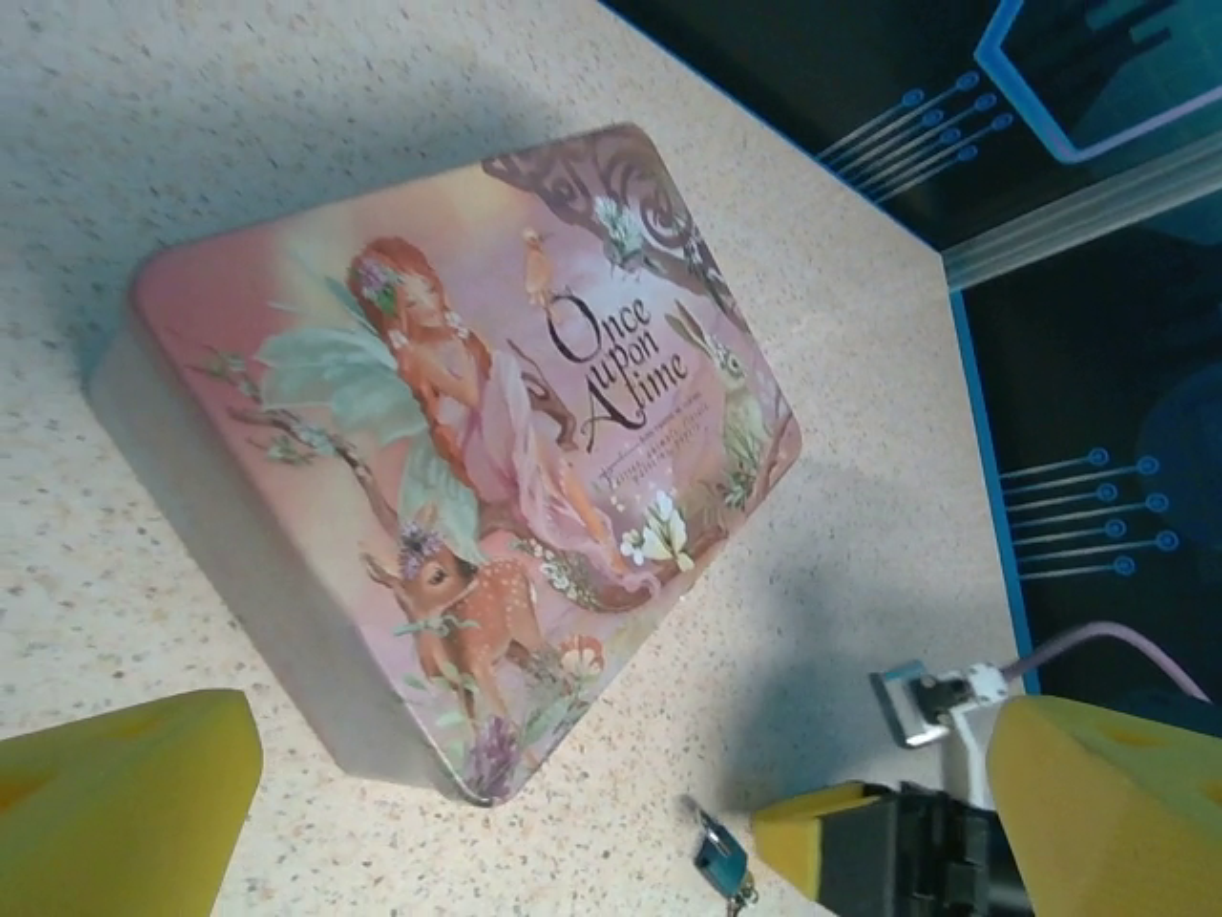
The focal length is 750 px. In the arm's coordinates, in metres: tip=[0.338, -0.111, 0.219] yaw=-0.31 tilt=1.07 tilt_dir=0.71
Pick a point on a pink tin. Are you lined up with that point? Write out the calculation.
Pink tin: at (478, 440)
Going straight down, the gripper lands at: (171, 734)
Gap right in the picture ≈ 0.050 m
Gap up in the picture ≈ 0.090 m
Picture right, in the arm's axes = (cos(yaw), sin(yaw)) = (cos(-0.31), sin(-0.31)) = (0.952, -0.305)
Picture up, in the arm's axes = (-sin(yaw), cos(yaw)) = (0.305, 0.952)
Move = gap right × picture right + gap up × picture up = 0.050 × (0.952, -0.305) + 0.090 × (0.305, 0.952) = (0.075, 0.070) m
New position = tip + move = (0.338, -0.111) + (0.075, 0.070) = (0.413, -0.041) m
Distance to move = √(0.075² + 0.070²) = 0.103 m
Lined up (within 0.02 m)? 0.103 ≥ 0.02, so no
